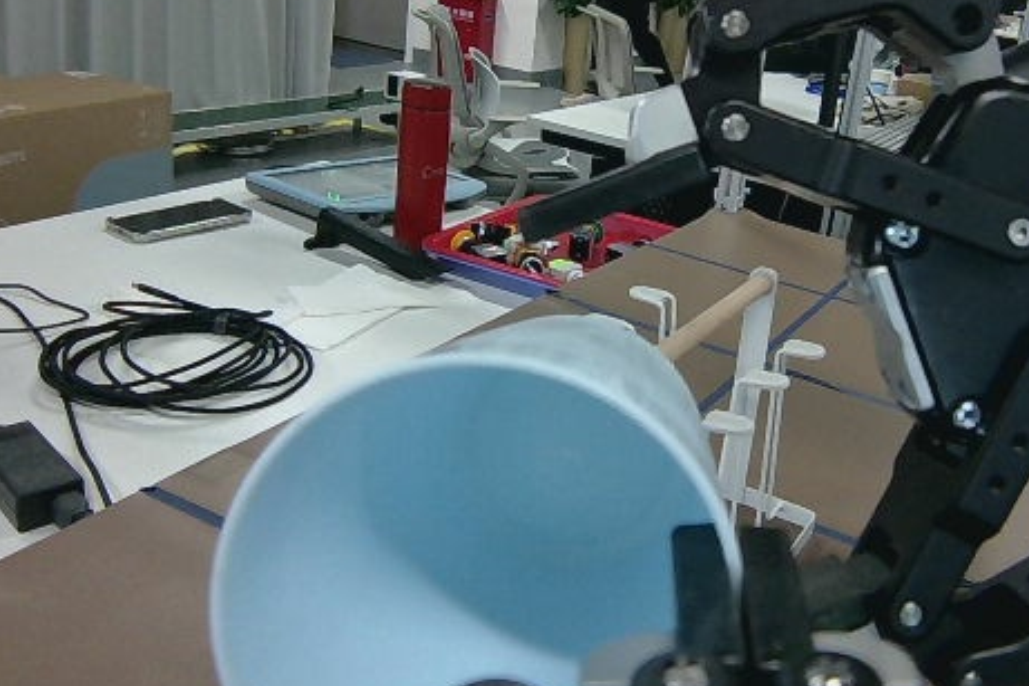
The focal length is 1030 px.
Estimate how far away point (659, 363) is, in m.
0.21
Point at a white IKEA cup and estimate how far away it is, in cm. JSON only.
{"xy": [460, 526], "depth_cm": 20.6}
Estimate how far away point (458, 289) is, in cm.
126.1
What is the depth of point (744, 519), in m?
0.73
